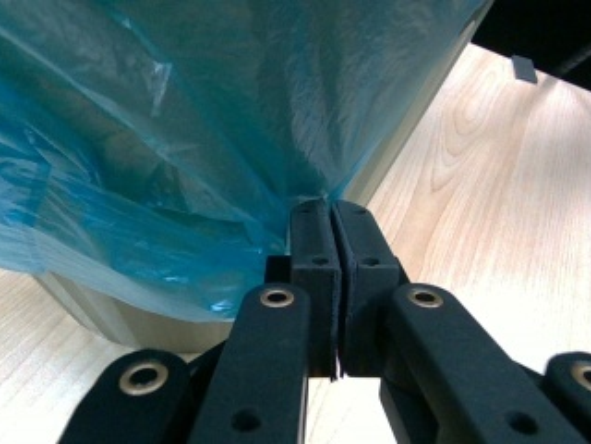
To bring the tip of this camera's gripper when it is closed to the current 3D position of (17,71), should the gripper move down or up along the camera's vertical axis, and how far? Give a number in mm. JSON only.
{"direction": "up", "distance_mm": 35}

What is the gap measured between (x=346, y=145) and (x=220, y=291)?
5.6cm

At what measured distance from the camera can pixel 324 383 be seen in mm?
188

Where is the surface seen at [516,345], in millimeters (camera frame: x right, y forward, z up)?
(118, 214, -66)

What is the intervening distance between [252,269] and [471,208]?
20.6 cm

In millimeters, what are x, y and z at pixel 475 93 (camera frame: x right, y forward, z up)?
(162, 363, 116)

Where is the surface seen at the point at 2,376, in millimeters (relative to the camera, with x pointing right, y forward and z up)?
(-124, 167, -65)

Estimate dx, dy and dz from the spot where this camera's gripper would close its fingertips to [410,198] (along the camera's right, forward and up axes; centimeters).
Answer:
(6.9, 15.5, 2.3)

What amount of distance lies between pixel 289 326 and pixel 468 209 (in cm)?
23.7

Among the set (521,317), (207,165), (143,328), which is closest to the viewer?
(207,165)

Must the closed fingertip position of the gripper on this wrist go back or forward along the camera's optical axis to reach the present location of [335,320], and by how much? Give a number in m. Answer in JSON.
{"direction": "back", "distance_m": 0.031}

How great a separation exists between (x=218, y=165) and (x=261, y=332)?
0.044 meters

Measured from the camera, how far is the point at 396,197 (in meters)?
0.268

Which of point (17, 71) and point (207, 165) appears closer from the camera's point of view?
point (17, 71)

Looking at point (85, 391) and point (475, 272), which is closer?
point (85, 391)

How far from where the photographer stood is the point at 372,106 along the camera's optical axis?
0.090 meters

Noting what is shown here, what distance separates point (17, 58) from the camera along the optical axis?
0.070 metres

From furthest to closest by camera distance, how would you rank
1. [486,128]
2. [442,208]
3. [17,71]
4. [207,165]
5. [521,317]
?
1. [486,128]
2. [442,208]
3. [521,317]
4. [207,165]
5. [17,71]

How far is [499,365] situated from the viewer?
2.24 inches

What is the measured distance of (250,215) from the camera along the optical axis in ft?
0.334

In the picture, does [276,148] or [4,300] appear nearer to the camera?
[276,148]

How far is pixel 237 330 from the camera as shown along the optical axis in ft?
0.214

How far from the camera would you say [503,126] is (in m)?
0.338

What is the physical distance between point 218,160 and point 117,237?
0.143ft

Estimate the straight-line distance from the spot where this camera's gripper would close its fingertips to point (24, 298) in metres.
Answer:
0.159

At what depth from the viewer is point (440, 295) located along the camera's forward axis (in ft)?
0.245

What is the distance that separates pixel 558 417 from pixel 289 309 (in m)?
0.040
